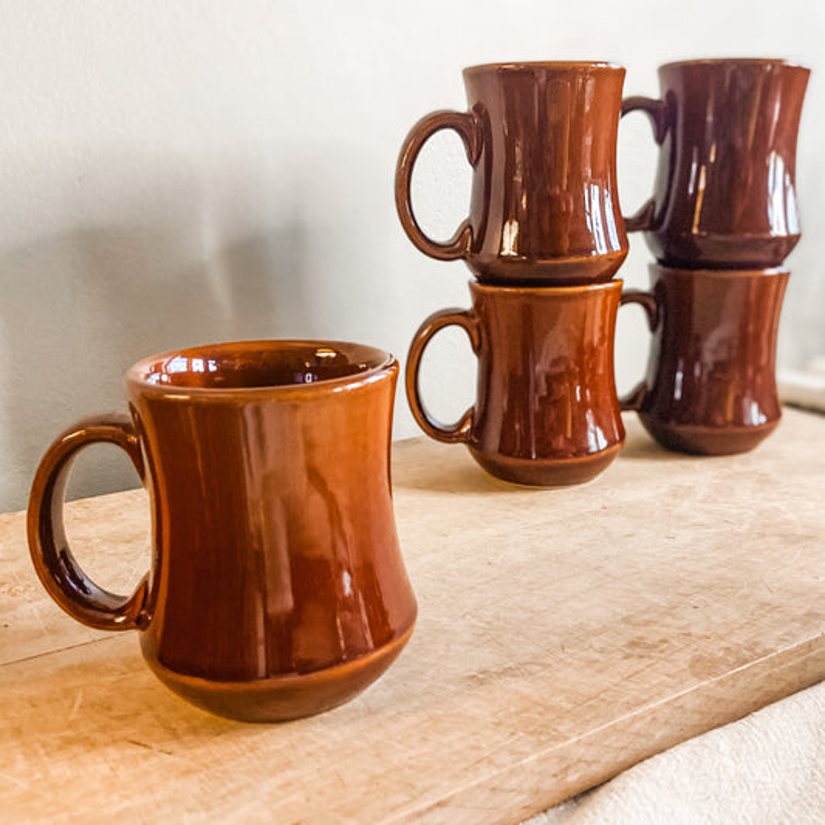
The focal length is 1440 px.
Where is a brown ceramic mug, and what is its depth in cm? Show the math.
Location: (251, 523)
Opposite edges: (232, 344), (270, 718)
Span in pixels = √((270 - 232)² + (718 - 344)²) = 376 px
Physical span ≈ 10.5 cm
Distance from the camera = focal length · physical span / span in pixels = 1440 · 10.5 / 376 = 40.2 cm
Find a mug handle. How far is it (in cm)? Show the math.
Location: (54, 534)
Opposite edges: (75, 424), (87, 624)
Span in pixels = √((87 - 75)² + (624 - 424)²) = 200 px
Physical span ≈ 5.8 cm
Distance from the camera = focal length · physical span / span in pixels = 1440 · 5.8 / 200 = 41.8 cm
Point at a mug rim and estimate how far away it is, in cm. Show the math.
Location: (267, 389)
Opposite edges: (124, 376), (397, 364)
Span in pixels = √((397 - 124)² + (376 - 364)²) = 273 px
Physical span ≈ 7.7 cm
Distance from the camera = focal length · physical span / span in pixels = 1440 · 7.7 / 273 = 40.6 cm
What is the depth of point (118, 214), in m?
0.61
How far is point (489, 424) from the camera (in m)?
0.60
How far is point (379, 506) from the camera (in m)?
0.42
